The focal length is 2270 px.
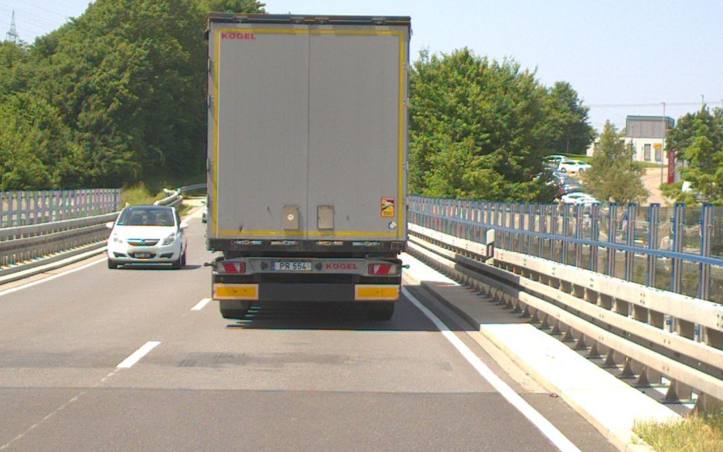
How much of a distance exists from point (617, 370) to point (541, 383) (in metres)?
1.08

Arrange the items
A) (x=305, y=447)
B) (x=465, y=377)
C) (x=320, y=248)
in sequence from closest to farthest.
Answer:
(x=305, y=447) → (x=465, y=377) → (x=320, y=248)

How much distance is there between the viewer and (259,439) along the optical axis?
1546 cm

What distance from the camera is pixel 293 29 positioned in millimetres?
28201

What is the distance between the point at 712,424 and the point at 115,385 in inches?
253

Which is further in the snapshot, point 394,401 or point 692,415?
point 394,401

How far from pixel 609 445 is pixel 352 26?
44.9ft

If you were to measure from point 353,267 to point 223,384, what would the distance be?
8.49 m

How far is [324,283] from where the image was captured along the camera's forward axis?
99.4ft

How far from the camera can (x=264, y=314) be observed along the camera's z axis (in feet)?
101

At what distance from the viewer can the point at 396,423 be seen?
656 inches

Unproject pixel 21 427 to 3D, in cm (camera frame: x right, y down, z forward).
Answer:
(-241, 142, 1615)

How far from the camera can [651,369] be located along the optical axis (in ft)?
66.8

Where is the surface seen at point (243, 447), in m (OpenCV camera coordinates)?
(-0.78, 1.44, 14.89)

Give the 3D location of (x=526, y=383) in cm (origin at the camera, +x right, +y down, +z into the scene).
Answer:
(149, 141, 2043)

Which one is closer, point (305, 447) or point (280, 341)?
point (305, 447)

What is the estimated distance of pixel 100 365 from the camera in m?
22.3

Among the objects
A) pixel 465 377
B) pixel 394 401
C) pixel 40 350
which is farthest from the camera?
pixel 40 350

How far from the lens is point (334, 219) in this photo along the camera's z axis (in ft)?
92.5

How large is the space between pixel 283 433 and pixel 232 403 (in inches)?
96.1

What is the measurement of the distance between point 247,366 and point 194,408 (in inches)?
200

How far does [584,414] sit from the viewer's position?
698 inches

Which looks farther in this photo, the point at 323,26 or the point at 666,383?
the point at 323,26
